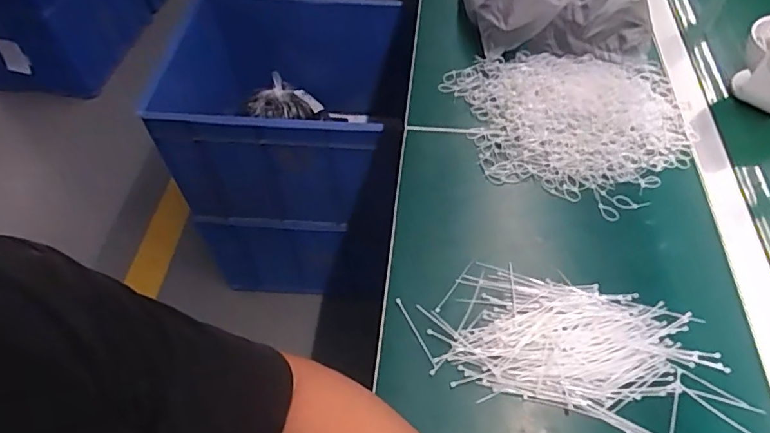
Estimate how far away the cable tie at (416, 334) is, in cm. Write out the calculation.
Opposite edges: (397, 296), (436, 372)
True size: about 7.9 cm
Size in pixels = sqrt((436 - 397)^2 + (372 - 296)^2) = 85 px
Focal length: about 510 px
Distance = focal length * true size / size in pixels = 510 * 7.9 / 85 = 47.4 cm
